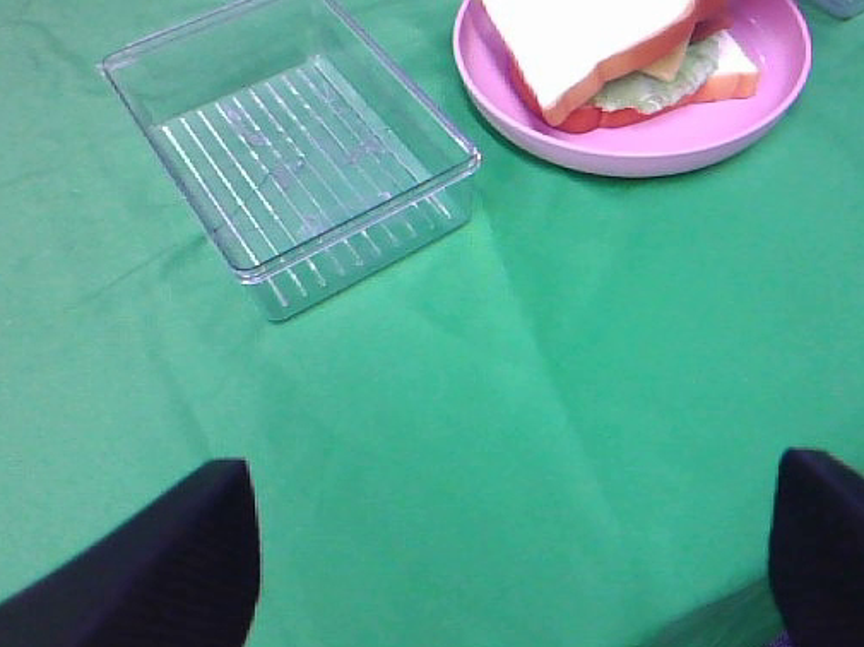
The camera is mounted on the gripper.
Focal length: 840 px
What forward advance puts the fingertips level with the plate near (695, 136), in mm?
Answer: 387 millimeters.
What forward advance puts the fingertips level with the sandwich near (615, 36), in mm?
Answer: 375 millimeters.
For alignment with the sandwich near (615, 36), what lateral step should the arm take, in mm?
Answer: 62 millimeters right.
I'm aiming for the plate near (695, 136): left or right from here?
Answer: Right.
